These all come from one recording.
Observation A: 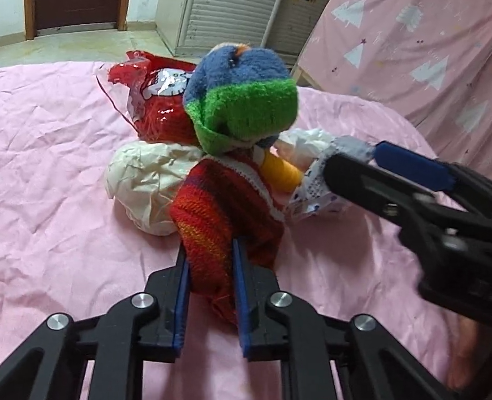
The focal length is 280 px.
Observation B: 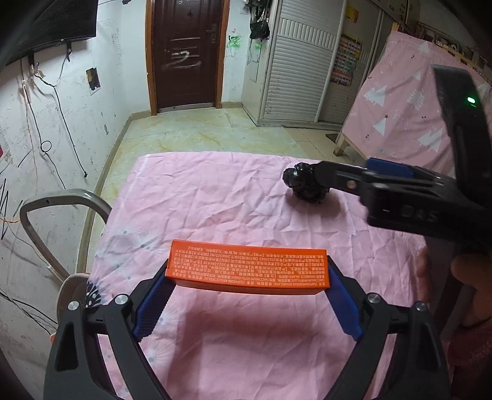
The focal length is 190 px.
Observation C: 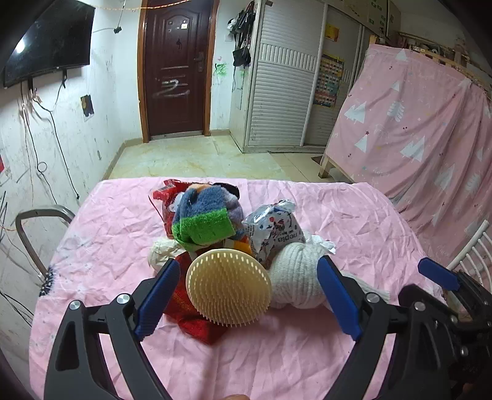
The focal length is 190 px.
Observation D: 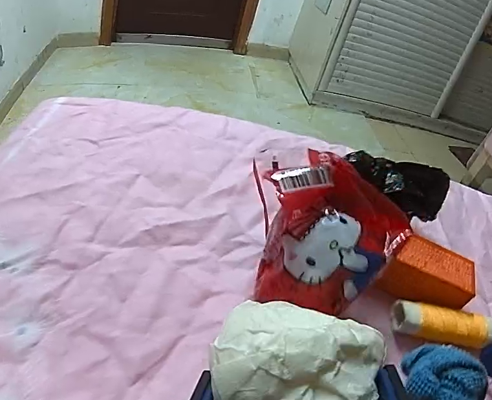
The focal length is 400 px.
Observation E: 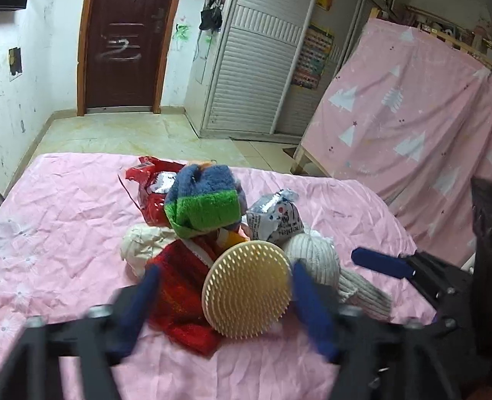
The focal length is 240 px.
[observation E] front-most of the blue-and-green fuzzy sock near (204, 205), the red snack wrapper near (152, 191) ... blue-and-green fuzzy sock
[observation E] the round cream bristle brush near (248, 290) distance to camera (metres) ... 0.132
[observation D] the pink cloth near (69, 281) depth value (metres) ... 0.153
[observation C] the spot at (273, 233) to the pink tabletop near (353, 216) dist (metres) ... 0.192
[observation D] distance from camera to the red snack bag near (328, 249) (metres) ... 0.146
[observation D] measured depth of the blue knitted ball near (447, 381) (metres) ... 0.124
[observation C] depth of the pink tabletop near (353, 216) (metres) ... 0.271
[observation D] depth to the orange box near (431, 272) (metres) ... 0.168
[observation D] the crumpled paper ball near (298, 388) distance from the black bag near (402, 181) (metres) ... 0.132
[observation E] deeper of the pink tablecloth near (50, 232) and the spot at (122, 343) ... pink tablecloth near (50, 232)
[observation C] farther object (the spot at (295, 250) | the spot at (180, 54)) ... spot at (180, 54)
